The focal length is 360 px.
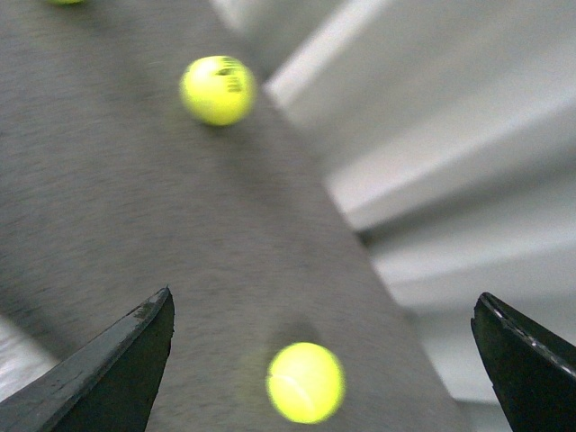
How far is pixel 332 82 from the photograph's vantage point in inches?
15.73

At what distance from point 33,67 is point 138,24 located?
125 mm

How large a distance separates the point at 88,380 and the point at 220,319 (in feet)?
0.852

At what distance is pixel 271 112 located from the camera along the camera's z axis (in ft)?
1.494

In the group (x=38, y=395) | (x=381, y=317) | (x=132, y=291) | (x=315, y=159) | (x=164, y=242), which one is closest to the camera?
(x=38, y=395)

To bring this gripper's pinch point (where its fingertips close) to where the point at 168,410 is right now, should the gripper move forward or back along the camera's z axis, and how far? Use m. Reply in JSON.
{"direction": "forward", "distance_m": 0.167}

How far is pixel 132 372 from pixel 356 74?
0.376m

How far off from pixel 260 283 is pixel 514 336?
0.288 m

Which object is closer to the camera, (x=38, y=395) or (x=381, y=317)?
(x=38, y=395)

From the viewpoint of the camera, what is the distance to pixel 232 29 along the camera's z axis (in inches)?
18.24

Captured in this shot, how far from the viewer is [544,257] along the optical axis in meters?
0.339

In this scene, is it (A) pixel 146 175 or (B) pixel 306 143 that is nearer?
(A) pixel 146 175

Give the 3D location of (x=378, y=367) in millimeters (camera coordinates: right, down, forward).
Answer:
(104, 170, 412)

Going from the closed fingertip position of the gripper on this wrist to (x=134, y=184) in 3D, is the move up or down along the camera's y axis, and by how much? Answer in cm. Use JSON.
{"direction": "up", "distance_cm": 5.4}

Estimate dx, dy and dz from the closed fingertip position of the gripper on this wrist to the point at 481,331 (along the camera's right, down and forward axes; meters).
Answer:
(0.045, 0.008, -0.004)

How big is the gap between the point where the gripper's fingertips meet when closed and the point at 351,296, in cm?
34.0

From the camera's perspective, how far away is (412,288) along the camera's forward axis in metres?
0.467

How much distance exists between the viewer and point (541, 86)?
0.281m

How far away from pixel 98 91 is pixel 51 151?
0.256ft

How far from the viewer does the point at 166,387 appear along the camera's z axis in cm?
27.2

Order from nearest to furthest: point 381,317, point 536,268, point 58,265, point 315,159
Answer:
point 58,265 < point 536,268 < point 381,317 < point 315,159

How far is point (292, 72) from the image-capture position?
0.416 m

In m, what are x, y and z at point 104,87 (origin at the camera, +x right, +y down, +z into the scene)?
(-0.172, -0.124, 0.333)

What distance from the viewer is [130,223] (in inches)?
11.87

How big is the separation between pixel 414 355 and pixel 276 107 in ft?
1.197

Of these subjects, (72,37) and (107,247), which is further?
(72,37)

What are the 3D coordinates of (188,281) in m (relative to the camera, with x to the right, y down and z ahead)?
(-0.088, 0.053, 0.314)
